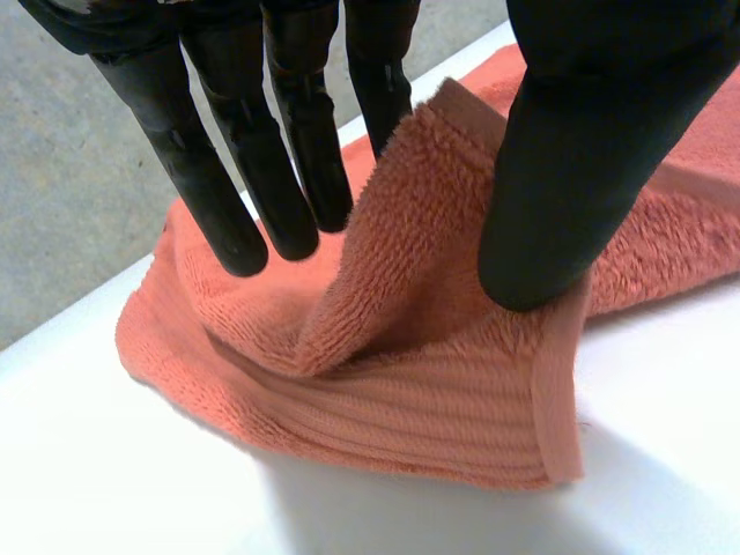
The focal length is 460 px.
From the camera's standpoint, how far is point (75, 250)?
0.575 m

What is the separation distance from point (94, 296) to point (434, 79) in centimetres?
57.1

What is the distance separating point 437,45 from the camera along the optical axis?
2.449 feet

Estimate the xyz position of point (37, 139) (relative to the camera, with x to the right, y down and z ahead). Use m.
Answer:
(-0.392, -0.167, 0.529)

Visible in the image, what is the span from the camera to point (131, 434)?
28.2 centimetres

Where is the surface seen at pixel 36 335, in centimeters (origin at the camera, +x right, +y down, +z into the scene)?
(-38.5, 6.3, 51.7)

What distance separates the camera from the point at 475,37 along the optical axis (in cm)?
77.5

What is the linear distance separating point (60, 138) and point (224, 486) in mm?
512

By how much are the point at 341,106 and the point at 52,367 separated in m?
0.509

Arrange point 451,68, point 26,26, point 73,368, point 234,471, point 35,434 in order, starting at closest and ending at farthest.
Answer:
point 234,471 → point 35,434 → point 73,368 → point 26,26 → point 451,68

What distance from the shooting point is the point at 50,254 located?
56.3 centimetres

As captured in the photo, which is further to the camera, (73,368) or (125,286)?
(125,286)

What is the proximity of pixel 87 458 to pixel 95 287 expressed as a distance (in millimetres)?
381

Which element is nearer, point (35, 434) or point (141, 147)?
point (35, 434)

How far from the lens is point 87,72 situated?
0.535 meters

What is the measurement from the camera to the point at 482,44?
0.740 metres

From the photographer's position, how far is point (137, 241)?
605 millimetres

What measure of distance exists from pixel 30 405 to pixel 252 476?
0.834ft

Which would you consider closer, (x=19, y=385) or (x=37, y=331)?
(x=19, y=385)

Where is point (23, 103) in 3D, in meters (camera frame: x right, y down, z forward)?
(-0.398, -0.204, 0.515)

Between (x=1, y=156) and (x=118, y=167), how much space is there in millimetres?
118

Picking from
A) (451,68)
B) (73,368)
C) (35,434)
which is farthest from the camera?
(451,68)

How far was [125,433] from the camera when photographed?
0.285 meters
